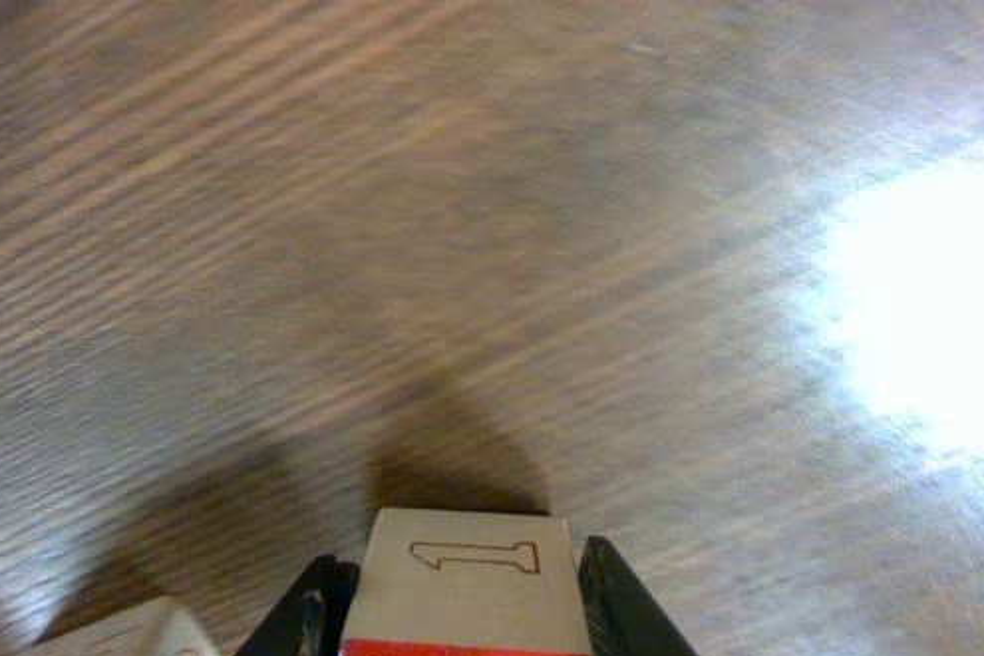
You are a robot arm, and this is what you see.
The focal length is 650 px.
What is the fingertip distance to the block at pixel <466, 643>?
0.8 in in a straight line.
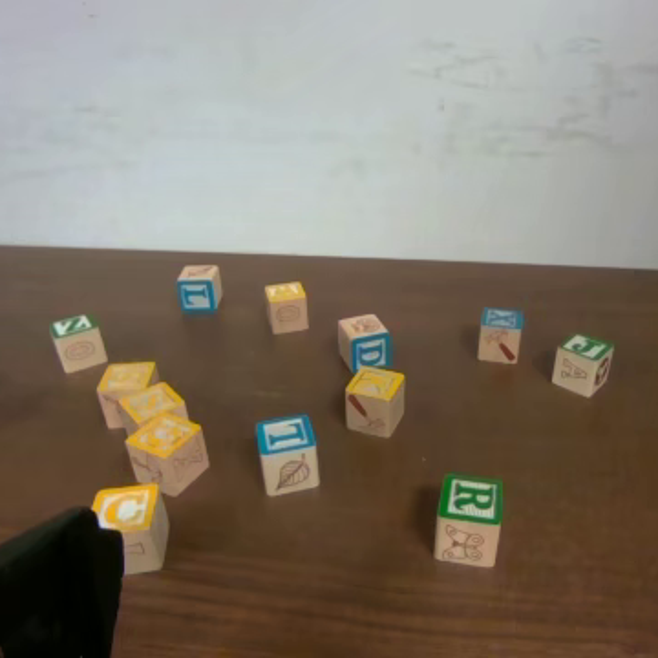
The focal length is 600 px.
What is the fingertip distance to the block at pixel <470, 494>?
8.2 in in a straight line.
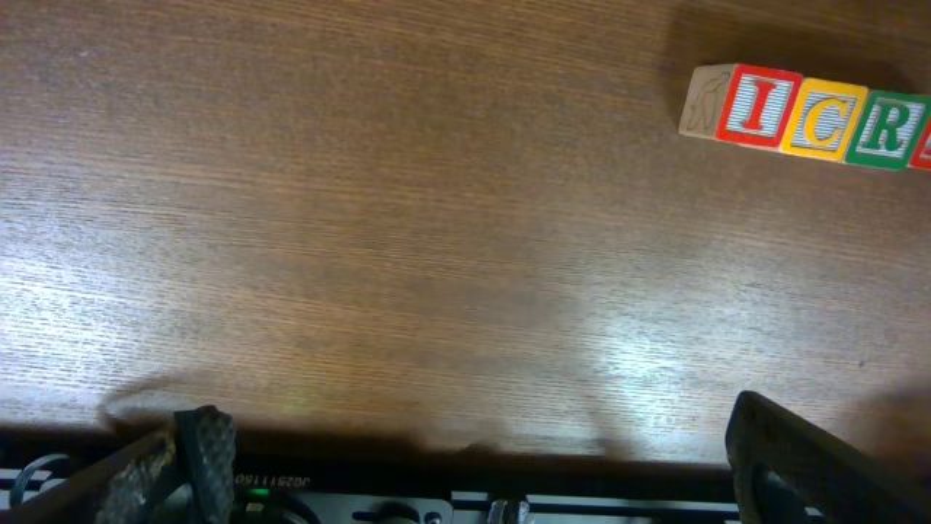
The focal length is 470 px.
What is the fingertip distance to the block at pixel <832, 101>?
8.0 in in a straight line.
